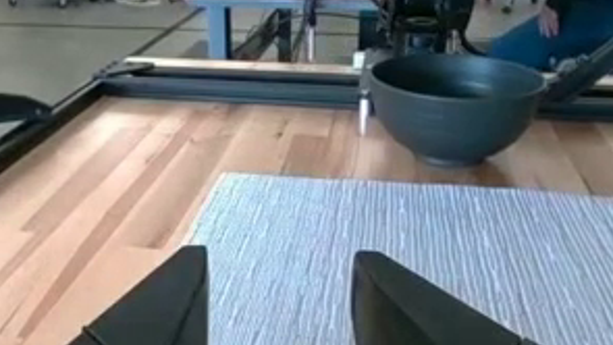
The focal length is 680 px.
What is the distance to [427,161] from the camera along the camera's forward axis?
0.63m

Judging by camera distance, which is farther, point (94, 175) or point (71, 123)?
point (71, 123)

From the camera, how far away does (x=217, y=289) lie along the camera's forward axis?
43.6cm

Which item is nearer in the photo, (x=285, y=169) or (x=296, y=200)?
(x=296, y=200)

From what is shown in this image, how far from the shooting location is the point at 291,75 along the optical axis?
83.4 centimetres

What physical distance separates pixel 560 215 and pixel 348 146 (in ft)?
0.69

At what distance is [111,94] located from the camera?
2.691 feet

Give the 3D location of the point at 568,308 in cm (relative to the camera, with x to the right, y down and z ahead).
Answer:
(15.9, 8.3, 43.1)

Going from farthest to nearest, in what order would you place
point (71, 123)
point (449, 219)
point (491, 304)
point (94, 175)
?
1. point (71, 123)
2. point (94, 175)
3. point (449, 219)
4. point (491, 304)

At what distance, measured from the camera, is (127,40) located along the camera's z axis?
473.8cm

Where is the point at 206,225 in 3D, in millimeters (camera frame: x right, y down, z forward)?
(-77, 41, 512)

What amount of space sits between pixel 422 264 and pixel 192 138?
12.02 inches

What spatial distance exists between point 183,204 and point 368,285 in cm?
46.2

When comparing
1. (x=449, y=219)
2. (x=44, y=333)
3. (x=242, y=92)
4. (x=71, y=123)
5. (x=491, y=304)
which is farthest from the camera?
(x=242, y=92)

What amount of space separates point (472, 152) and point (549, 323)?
20.8 centimetres

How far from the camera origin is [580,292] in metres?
0.45

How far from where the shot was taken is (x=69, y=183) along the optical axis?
57.9 centimetres

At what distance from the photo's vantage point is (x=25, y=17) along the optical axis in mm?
5074

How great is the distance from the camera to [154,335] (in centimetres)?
7.2

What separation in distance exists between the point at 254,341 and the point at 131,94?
509 mm

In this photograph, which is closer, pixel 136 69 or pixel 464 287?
pixel 464 287

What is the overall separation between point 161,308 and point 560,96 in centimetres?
73.4

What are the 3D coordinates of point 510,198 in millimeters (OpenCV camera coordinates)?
(164, 21, 571)
